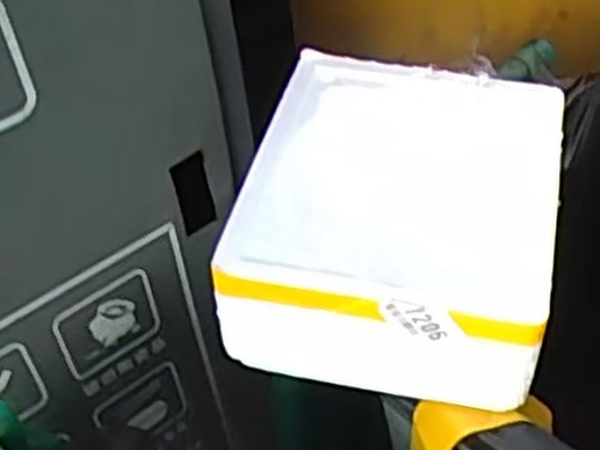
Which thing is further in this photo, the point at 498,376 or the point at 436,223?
the point at 436,223

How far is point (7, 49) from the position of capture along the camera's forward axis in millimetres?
741

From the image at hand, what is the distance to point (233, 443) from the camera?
3.853 ft

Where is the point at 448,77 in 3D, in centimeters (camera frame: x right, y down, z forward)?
(12.2, -12.1, 74.5)

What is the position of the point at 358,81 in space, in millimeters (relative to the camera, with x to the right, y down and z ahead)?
(47, -117, 746)

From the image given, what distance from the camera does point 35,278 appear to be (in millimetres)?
910

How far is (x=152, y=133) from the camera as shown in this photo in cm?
88.4

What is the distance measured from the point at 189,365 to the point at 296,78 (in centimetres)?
47.1

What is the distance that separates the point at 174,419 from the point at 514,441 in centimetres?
58.8

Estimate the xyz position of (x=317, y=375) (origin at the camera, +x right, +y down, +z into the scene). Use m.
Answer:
(0.013, 0.107, 0.655)

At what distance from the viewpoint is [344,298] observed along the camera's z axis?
0.594 metres

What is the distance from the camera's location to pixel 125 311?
3.190 feet

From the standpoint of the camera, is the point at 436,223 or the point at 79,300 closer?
the point at 436,223

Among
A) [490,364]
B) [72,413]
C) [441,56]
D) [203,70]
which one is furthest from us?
[441,56]

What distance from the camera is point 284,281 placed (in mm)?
600

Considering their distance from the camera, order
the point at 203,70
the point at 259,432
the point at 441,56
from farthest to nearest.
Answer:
1. the point at 441,56
2. the point at 259,432
3. the point at 203,70

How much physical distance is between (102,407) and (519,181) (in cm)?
57.3

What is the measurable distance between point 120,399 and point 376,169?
1.615 feet

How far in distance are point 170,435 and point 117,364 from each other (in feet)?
0.543

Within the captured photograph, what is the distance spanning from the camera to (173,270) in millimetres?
983

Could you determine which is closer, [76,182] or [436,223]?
[436,223]

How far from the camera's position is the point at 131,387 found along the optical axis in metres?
1.043
